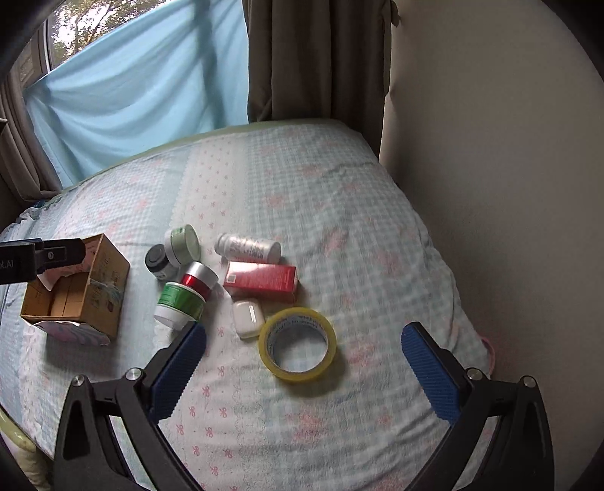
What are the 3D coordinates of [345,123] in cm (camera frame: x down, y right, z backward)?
(-50.7, 16.0, -75.5)

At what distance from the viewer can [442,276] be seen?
0.350 meters

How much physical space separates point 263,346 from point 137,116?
1107mm

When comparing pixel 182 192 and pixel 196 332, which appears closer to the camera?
pixel 196 332

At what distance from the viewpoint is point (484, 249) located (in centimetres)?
39.3

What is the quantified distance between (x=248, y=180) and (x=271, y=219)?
142 millimetres

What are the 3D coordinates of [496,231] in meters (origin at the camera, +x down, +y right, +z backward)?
(-0.056, 0.399, -0.353)

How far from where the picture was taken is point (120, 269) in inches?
13.66

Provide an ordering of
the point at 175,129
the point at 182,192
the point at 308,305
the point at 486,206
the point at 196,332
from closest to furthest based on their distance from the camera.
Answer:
1. the point at 196,332
2. the point at 308,305
3. the point at 486,206
4. the point at 182,192
5. the point at 175,129

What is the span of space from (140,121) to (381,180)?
1.038 metres

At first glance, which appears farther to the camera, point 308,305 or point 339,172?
point 339,172

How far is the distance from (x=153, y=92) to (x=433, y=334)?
1212mm

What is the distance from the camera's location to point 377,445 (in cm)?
20.8

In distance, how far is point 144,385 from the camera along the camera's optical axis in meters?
0.061

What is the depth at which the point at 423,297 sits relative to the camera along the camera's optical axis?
1.074 feet

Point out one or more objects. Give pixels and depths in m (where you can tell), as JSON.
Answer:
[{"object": "plain wall", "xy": [491, 150]}, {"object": "brown curtain", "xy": [313, 57]}, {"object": "tape roll", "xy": [296, 343], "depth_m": 0.300}, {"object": "earbud case", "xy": [247, 317], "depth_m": 0.310}, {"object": "light blue cloth", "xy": [143, 87]}]

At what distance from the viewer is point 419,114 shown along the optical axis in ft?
1.669

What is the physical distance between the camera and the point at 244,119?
86.3 centimetres
